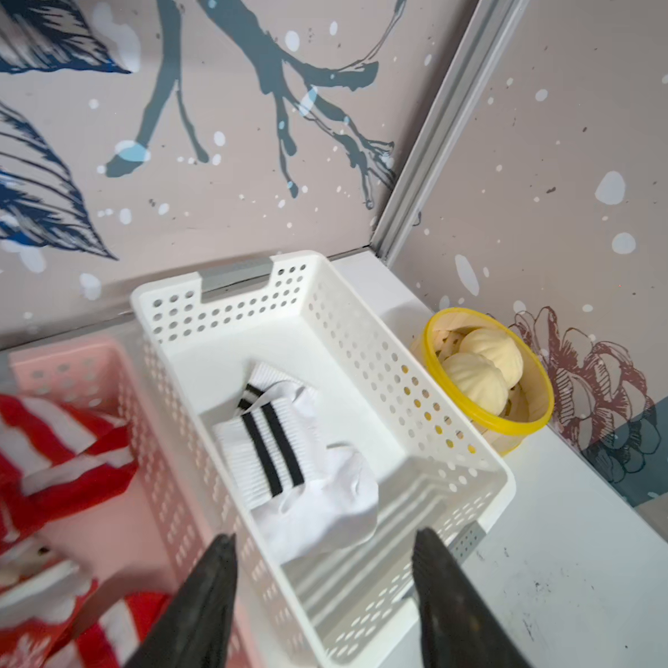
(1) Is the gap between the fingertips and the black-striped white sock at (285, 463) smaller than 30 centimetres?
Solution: yep
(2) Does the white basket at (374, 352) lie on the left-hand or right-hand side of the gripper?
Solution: right
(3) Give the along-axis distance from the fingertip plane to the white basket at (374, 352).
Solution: 285 millimetres
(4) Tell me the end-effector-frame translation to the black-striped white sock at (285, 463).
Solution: left: 28 millimetres, down: 135 millimetres, forward: 162 millimetres
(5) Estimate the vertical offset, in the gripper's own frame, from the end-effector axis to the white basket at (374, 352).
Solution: down: 111 millimetres
